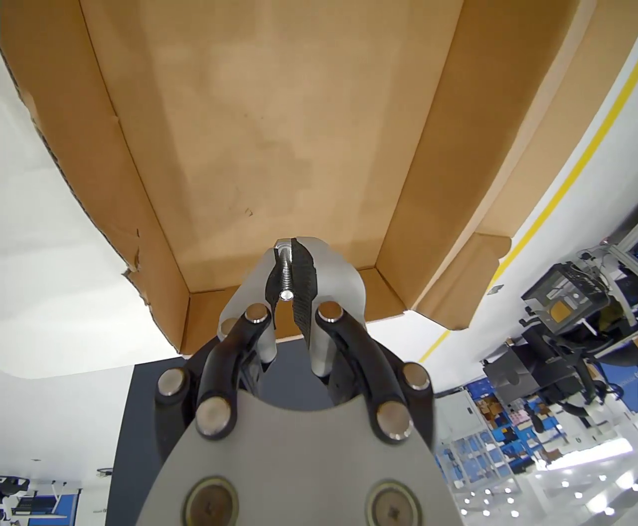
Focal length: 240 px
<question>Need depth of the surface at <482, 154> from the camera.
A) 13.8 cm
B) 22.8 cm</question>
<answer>A</answer>
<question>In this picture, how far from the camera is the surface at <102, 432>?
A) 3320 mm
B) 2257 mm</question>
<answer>B</answer>
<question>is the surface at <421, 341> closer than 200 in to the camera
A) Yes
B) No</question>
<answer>A</answer>
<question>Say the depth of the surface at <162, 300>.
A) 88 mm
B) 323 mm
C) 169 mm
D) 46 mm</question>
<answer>C</answer>
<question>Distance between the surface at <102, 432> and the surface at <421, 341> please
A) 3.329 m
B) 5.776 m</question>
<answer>A</answer>
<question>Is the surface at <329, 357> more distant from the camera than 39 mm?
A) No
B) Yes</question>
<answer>B</answer>
